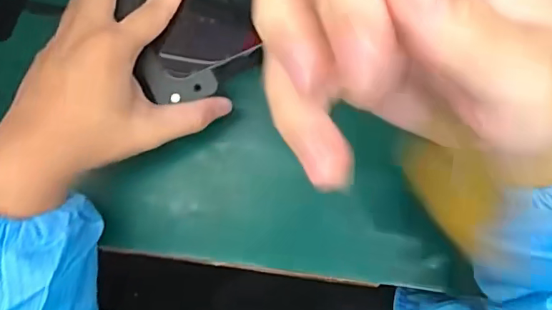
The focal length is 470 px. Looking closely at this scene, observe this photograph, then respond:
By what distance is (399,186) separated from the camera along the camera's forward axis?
0.424 meters

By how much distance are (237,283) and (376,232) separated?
130 mm

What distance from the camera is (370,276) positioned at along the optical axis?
42.5 centimetres

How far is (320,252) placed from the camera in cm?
43.7

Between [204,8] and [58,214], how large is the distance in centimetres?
17.9

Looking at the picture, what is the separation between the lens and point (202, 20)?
1.236ft

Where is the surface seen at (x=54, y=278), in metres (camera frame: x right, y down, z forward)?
(-0.128, 0.072, 0.313)

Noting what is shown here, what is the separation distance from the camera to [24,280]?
301 millimetres

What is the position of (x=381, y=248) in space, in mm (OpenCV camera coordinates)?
(99, 84, 425)

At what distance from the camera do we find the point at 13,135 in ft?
1.058

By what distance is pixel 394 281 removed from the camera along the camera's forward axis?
0.417 m

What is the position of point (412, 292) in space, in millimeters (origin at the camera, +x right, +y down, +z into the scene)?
(127, 125, 425)

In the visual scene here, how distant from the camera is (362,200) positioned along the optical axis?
433mm

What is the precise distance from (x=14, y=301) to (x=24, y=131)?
101mm

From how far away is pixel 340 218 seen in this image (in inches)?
17.21
